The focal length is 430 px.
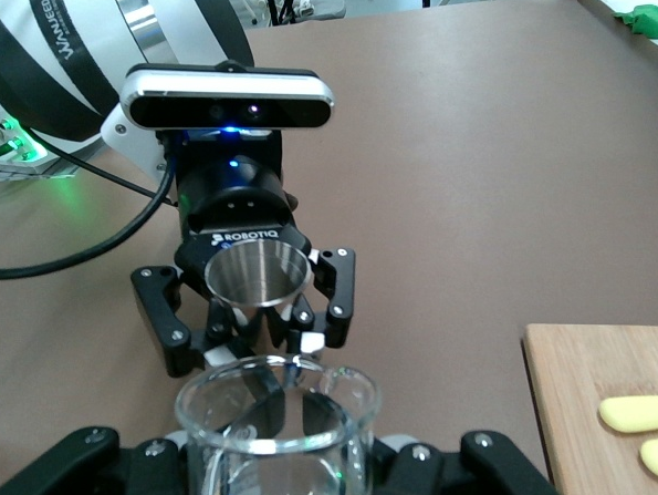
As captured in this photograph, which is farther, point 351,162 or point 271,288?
point 351,162

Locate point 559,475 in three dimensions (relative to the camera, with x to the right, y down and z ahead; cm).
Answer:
(13.7, 13.6, 25.1)

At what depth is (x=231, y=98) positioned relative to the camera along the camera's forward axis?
201mm

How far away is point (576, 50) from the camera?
0.783 m

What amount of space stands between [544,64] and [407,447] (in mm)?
820

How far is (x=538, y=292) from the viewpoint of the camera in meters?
0.373

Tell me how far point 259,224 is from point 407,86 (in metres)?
0.611

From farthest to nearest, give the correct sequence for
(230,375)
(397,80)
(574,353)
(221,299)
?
(397,80)
(574,353)
(221,299)
(230,375)

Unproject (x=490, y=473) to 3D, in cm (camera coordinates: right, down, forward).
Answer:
(3.6, 5.1, 9.5)

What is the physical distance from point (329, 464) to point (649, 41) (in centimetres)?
96.7

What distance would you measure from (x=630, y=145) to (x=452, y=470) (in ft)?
1.880

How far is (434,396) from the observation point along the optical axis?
313mm

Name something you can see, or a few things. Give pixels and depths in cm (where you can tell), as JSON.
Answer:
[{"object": "steel cup", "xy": [259, 274], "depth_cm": 21.1}, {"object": "clear glass beaker", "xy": [278, 419]}]

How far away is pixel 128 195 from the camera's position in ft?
1.954

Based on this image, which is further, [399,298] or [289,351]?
[399,298]

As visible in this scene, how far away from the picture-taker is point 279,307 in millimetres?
195

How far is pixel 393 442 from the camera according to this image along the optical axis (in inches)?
4.86

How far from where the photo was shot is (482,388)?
0.313 m
